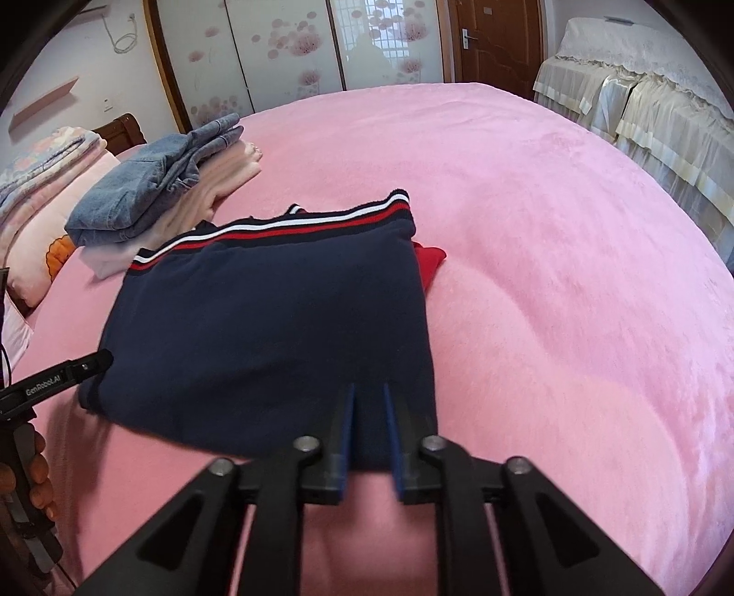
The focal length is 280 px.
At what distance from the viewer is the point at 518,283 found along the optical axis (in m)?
0.172

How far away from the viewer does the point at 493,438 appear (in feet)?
0.377

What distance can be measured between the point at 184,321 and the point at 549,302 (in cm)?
24.9

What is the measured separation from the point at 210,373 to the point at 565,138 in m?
0.633

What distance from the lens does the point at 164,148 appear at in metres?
0.352

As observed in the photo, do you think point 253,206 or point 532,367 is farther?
point 253,206

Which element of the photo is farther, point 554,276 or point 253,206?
point 253,206

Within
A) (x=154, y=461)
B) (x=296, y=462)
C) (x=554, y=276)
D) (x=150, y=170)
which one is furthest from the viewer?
(x=150, y=170)

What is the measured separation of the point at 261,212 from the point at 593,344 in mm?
333

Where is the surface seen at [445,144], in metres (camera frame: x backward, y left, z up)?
(-0.342, -0.114, 0.250)

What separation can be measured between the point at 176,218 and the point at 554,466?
41.6 centimetres

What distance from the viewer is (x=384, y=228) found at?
18.0cm

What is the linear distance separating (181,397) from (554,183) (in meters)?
0.399

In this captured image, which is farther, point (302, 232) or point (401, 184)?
point (401, 184)

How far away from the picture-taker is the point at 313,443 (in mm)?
76

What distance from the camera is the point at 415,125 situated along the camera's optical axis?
42.7cm

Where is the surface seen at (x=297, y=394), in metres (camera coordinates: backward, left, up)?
(-0.131, 0.034, -0.038)

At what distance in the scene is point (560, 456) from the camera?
101 millimetres

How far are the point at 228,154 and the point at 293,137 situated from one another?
0.726 ft

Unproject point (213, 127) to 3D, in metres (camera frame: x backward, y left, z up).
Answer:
(-0.285, 0.218, 0.266)

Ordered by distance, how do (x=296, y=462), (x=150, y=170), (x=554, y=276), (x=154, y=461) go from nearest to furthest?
(x=296, y=462)
(x=154, y=461)
(x=554, y=276)
(x=150, y=170)

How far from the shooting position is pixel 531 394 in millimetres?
125

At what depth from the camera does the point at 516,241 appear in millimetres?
196
